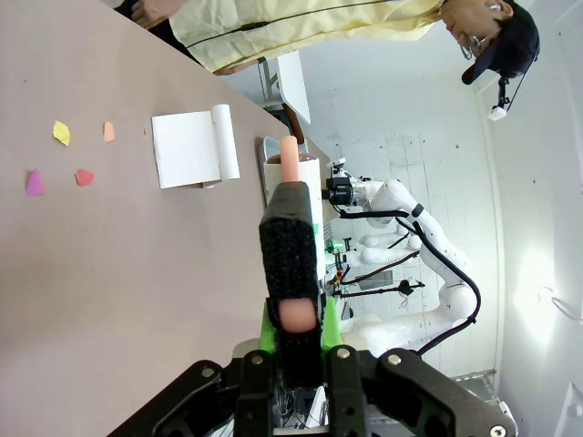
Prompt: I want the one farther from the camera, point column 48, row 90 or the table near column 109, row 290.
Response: The table near column 109, row 290

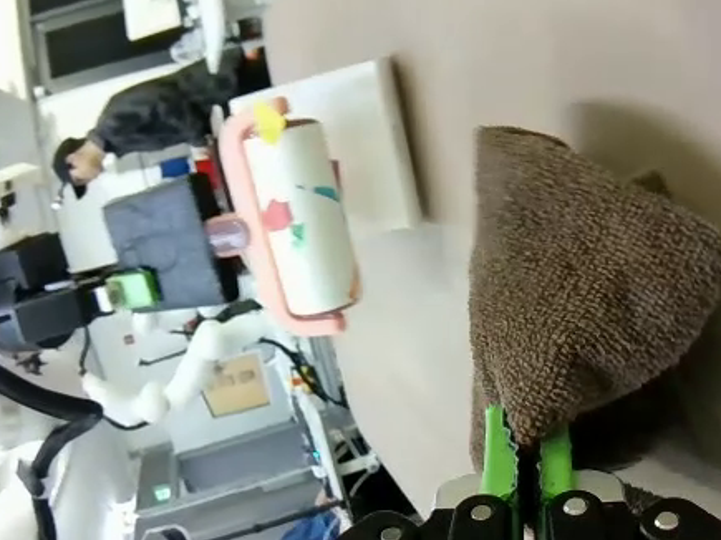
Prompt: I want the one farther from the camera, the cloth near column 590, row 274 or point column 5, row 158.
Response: Point column 5, row 158

